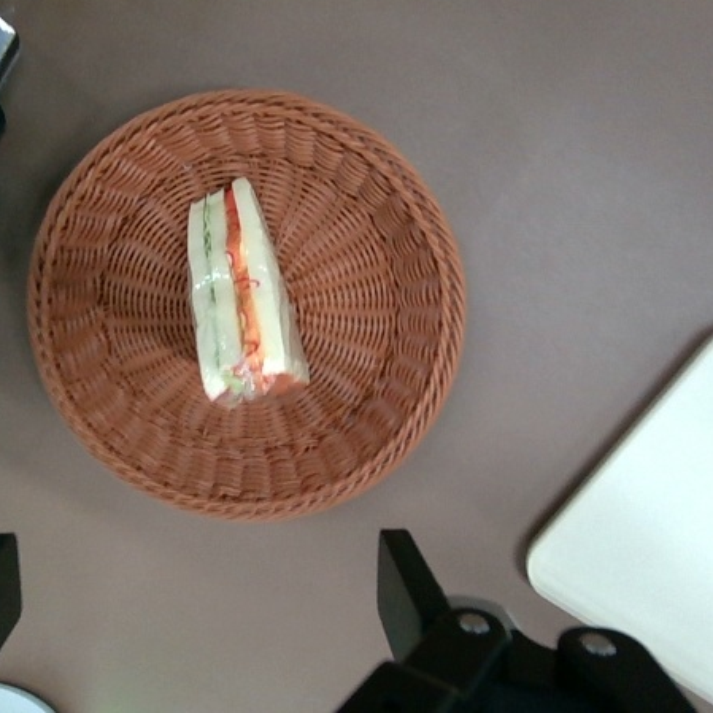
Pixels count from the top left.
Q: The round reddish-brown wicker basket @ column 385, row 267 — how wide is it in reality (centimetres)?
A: 29.1 cm
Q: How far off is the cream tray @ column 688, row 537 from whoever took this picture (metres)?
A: 0.494 m
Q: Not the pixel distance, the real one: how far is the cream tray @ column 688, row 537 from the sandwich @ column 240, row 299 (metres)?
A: 0.418 m
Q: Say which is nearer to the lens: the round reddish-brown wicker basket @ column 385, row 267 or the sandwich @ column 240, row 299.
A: the sandwich
